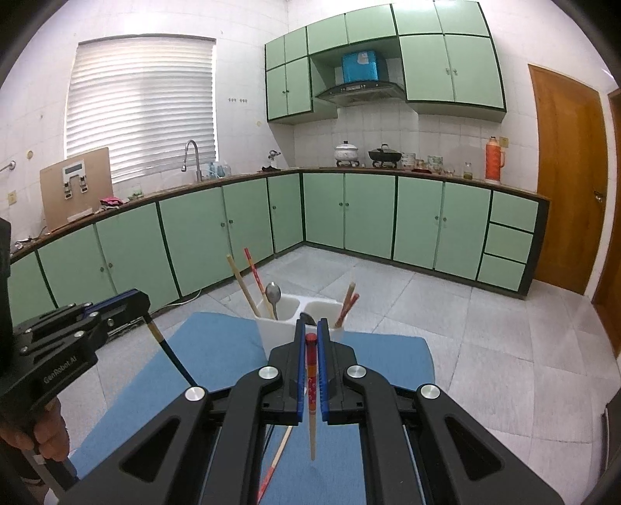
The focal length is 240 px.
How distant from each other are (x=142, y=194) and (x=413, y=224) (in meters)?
2.083

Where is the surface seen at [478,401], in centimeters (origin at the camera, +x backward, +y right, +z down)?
(-70.6, 72.3, 59.2)

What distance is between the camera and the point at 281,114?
2154 mm

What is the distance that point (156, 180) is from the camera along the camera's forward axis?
1.585 meters

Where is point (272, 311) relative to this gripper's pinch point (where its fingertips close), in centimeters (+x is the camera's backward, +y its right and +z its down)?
(-29.1, -7.0, 4.8)

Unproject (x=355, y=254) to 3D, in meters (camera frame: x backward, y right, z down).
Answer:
(-2.185, 0.416, -0.093)

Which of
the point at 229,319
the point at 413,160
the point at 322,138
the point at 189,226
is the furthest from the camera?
the point at 322,138

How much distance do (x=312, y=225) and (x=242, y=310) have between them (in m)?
1.192

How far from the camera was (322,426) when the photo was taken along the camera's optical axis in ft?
0.997

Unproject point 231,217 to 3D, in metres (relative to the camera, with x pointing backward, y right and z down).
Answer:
(-1.686, -0.586, -0.346)

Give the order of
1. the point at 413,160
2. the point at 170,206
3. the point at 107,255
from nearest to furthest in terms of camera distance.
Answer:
the point at 107,255 < the point at 170,206 < the point at 413,160

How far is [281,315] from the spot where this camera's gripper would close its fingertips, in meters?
0.306

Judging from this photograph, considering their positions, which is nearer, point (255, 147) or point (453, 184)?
point (453, 184)

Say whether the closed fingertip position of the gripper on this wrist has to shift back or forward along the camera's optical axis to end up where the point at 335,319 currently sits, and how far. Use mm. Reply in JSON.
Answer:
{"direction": "forward", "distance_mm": 266}

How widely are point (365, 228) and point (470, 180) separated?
0.965 metres

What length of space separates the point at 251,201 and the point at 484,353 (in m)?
1.891

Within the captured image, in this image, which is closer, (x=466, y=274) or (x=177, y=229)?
(x=177, y=229)

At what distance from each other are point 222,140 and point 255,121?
0.482m

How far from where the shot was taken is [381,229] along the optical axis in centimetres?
188.9

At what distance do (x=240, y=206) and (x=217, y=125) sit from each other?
965 millimetres

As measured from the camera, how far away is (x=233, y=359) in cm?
43.9

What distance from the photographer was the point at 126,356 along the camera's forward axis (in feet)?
3.293

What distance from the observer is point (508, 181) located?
57.03 inches

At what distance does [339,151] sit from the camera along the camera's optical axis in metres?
2.046

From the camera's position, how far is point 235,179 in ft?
5.354

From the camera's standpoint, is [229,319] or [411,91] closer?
[229,319]

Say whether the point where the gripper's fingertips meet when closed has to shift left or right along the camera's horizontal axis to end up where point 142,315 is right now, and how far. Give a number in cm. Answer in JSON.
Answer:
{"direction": "left", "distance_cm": 12.7}
